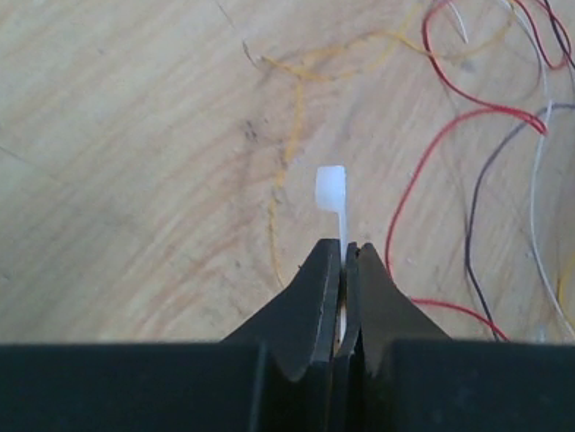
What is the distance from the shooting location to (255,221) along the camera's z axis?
0.25 m

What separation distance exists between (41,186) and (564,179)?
29.8 centimetres

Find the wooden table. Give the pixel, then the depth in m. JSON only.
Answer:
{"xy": [47, 59], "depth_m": 0.238}

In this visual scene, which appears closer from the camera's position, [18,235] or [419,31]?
[18,235]

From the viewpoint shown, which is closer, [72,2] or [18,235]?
[18,235]

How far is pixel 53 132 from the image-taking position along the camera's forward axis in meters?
0.23

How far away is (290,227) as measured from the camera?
256 mm

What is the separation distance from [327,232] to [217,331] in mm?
69

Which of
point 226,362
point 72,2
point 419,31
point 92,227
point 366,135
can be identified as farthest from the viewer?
point 419,31

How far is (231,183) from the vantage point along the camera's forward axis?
0.25 meters

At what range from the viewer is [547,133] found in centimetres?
36.1

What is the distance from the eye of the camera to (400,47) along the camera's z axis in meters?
0.33

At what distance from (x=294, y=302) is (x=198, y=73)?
0.19 metres

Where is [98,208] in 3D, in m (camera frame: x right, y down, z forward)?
(-0.071, -0.003, 0.224)

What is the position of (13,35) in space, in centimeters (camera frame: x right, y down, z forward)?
(-10.9, -7.2, 23.6)

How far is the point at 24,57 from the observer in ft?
0.77

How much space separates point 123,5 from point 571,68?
317 mm

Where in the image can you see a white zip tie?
(329, 188)

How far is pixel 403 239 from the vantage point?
0.28 m
